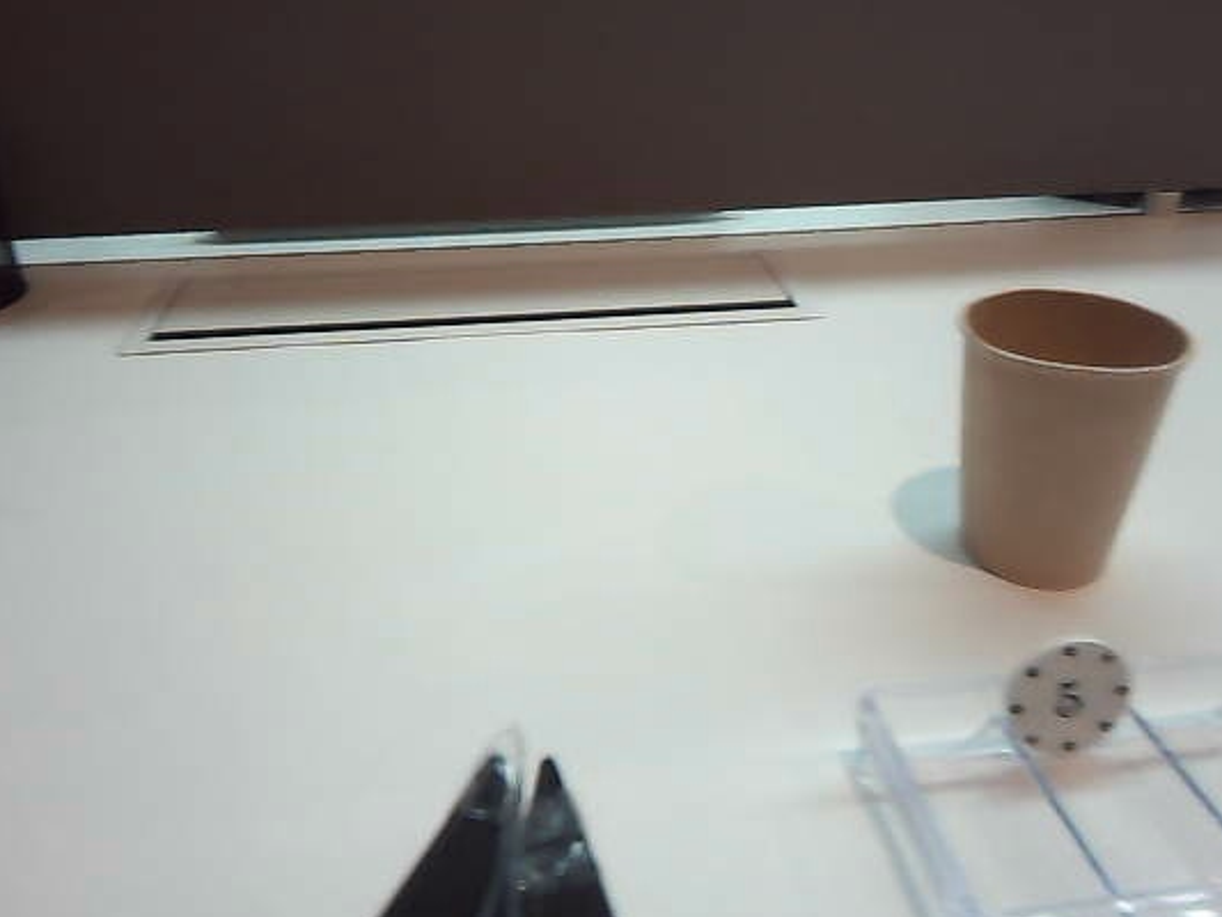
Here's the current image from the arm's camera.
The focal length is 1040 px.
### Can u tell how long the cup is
10.8 centimeters

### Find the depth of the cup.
33.7 centimeters

